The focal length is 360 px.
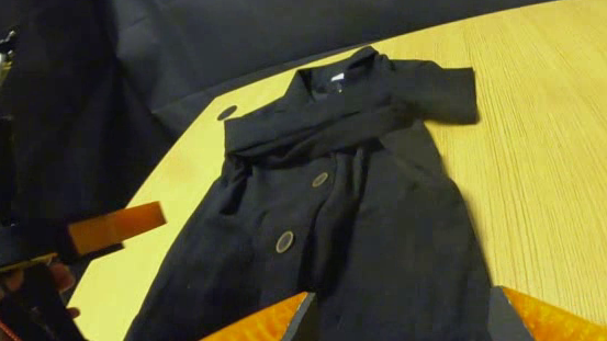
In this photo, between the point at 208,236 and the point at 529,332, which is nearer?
the point at 529,332

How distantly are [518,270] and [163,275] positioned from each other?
14.60 inches

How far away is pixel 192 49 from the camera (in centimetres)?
106.9

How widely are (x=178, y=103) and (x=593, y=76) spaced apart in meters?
1.235

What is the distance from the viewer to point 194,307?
330 millimetres

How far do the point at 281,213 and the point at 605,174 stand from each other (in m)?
0.307

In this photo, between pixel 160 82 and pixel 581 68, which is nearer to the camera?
pixel 581 68

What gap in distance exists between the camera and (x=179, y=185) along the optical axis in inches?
23.37

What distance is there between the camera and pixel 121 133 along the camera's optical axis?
1.219 m

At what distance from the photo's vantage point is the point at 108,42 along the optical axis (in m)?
1.110

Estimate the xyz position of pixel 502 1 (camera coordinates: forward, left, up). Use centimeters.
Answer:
(64.1, -42.0, 44.1)

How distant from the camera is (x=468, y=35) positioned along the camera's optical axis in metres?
0.557

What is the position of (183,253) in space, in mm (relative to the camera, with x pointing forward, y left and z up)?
(406, 147, -109)

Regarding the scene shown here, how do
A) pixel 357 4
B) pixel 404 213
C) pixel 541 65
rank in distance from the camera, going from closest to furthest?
pixel 404 213 < pixel 541 65 < pixel 357 4

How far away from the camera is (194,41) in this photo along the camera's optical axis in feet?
3.428

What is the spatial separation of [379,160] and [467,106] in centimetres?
12.2

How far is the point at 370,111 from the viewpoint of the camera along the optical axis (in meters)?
0.403

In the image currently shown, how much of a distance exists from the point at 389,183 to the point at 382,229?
0.207 ft

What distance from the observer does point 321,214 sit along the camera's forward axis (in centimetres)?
32.6

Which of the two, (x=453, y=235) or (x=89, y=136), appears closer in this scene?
(x=453, y=235)

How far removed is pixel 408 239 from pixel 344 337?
0.339 feet

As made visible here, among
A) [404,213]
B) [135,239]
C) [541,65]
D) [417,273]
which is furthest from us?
[135,239]

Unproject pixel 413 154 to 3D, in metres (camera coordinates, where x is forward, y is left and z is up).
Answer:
(0.348, -0.109, 0.019)
